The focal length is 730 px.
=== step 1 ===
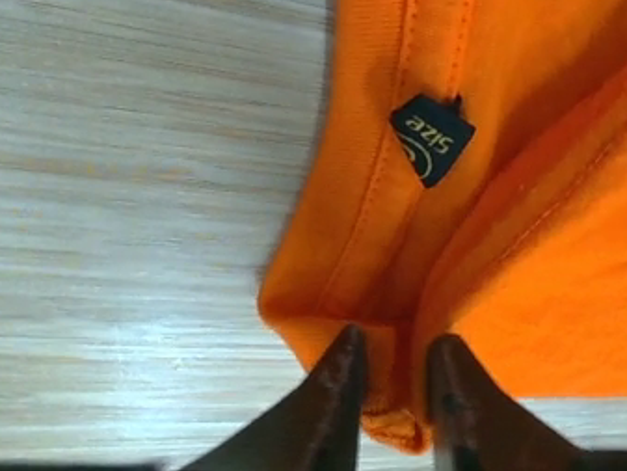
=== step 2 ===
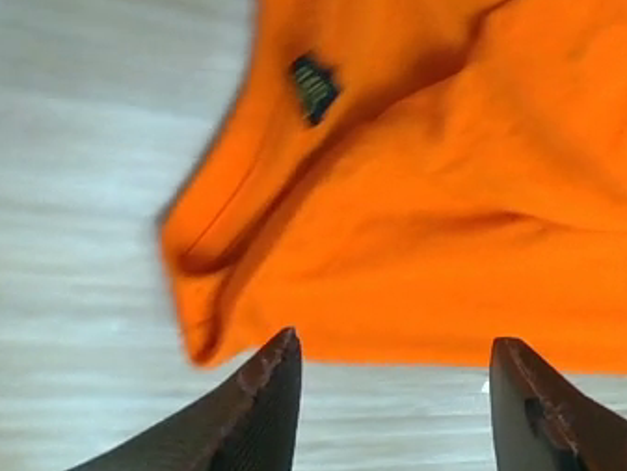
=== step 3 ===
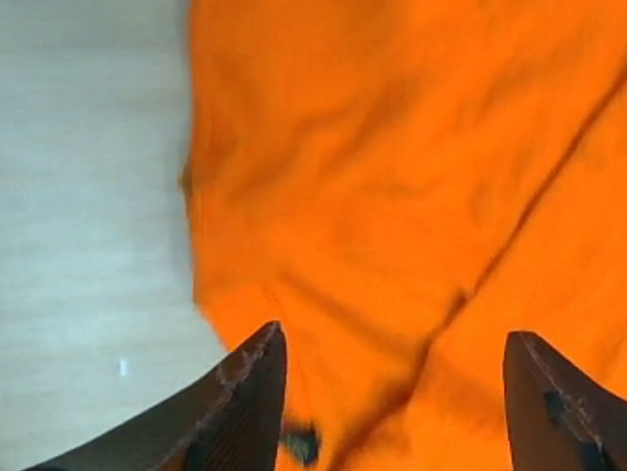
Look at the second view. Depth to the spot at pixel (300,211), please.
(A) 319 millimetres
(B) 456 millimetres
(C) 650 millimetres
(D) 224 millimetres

(D) 224 millimetres

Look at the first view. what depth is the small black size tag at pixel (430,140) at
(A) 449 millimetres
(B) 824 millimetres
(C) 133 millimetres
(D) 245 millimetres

(C) 133 millimetres

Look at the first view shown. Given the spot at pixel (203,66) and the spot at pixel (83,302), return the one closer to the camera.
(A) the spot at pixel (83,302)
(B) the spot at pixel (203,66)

(B) the spot at pixel (203,66)

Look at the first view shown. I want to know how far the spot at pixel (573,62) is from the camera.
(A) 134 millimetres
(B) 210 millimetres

(A) 134 millimetres

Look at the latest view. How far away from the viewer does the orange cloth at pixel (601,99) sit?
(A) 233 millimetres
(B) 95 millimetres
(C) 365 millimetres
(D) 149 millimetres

(A) 233 millimetres

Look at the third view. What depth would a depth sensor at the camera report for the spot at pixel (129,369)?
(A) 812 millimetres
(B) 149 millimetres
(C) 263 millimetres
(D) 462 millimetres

(C) 263 millimetres

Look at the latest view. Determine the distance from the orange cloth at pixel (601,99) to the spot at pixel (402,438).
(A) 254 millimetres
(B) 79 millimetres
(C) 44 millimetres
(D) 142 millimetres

(D) 142 millimetres

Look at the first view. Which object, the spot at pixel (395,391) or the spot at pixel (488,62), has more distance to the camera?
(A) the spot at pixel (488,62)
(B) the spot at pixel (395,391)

(B) the spot at pixel (395,391)

